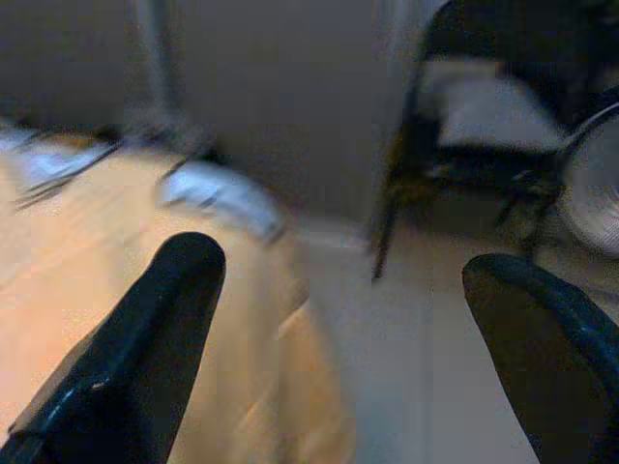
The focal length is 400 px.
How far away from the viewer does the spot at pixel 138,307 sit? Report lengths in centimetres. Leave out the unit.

6.9

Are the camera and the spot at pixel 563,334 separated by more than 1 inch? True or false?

true

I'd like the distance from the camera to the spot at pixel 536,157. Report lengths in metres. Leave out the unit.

0.911

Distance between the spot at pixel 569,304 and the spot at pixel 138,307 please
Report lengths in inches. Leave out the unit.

3.0

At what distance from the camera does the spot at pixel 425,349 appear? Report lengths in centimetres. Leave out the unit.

91.9

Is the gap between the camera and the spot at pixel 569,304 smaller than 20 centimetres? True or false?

true

